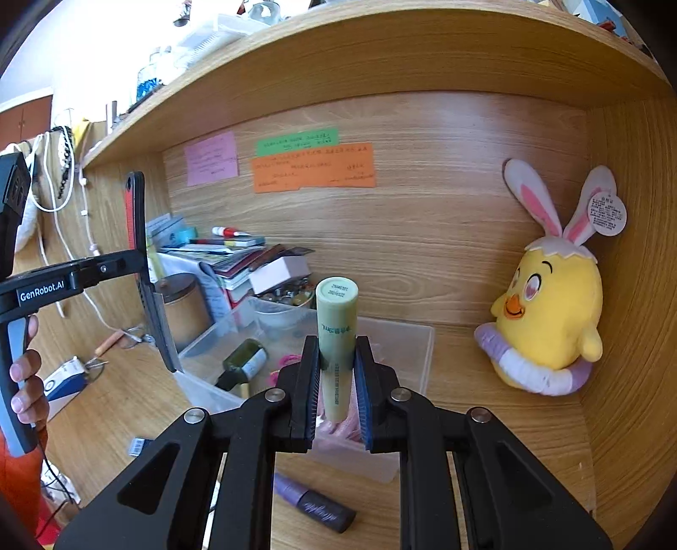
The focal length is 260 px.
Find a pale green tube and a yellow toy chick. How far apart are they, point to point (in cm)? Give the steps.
Pale green tube: at (337, 292), depth ≈ 9.8 cm
Yellow toy chick: at (541, 344), depth ≈ 19.0 cm
Offset in the image plane ≈ 21.0 cm
Depth offset = 19.0 - 9.8 = 9.2 cm
Straight-line distance = √(offset in the image plane² + depth offset²) = √(21.0² + 9.2²) = 22.9 cm
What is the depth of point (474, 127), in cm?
25.6
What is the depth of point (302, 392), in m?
0.078
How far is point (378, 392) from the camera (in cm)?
7.7
